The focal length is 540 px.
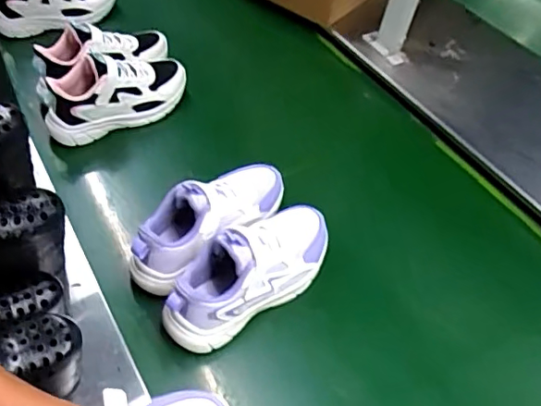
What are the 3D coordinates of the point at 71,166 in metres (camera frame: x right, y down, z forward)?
(-0.336, -0.064, 0.877)

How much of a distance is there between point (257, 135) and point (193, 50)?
0.738ft

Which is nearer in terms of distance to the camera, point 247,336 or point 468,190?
point 247,336

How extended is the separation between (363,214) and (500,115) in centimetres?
27.0

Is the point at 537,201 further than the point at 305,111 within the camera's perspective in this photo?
No

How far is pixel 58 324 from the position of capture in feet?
1.60

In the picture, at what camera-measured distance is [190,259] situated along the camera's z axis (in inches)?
25.79

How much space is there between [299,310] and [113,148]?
0.40 m

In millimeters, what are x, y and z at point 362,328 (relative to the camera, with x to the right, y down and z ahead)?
(103, 152, 683)

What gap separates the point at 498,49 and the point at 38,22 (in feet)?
2.66

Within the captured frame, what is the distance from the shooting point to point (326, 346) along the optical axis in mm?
665

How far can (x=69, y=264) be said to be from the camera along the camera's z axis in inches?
25.90

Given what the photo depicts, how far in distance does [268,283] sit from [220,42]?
1.888 ft

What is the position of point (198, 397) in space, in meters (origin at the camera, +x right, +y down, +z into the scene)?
(-0.071, 0.194, 0.528)

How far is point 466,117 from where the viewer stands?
37.40 inches

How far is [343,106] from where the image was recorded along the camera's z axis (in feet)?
3.15

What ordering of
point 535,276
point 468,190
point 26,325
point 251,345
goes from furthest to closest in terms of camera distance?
point 468,190 → point 535,276 → point 251,345 → point 26,325

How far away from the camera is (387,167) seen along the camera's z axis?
904 mm

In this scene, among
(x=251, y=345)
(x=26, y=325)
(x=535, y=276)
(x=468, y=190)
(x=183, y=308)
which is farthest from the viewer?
(x=468, y=190)

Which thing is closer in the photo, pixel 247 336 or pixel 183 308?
pixel 183 308

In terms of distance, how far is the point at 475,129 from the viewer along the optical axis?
0.92m

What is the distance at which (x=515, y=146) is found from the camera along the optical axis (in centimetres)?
87.9

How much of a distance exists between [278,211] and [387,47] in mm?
403
